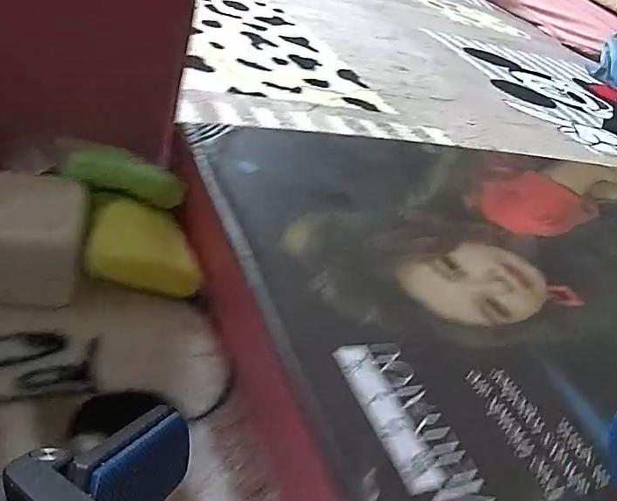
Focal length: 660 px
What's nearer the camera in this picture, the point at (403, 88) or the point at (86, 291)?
The point at (86, 291)
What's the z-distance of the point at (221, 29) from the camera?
19.8 inches
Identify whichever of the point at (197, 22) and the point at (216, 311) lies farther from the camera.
The point at (197, 22)
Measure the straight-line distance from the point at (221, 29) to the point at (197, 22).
0.9 inches
